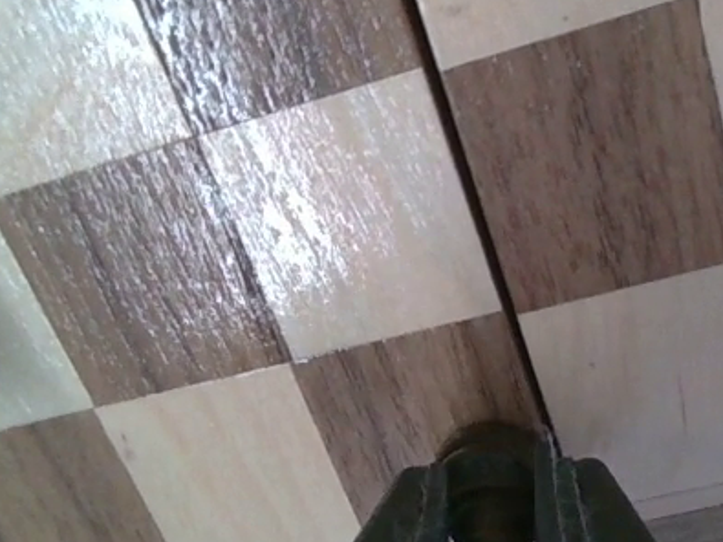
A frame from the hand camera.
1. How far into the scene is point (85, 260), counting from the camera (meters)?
0.105 metres.
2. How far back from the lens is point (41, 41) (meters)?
0.095 metres.
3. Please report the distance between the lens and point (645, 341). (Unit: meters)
0.093 metres.
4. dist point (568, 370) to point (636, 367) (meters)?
0.008 metres.
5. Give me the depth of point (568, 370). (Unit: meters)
0.096 metres.
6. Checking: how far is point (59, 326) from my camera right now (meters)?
0.110 metres.
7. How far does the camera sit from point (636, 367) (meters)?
0.094 metres.
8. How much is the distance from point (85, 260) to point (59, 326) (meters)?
0.011 metres.
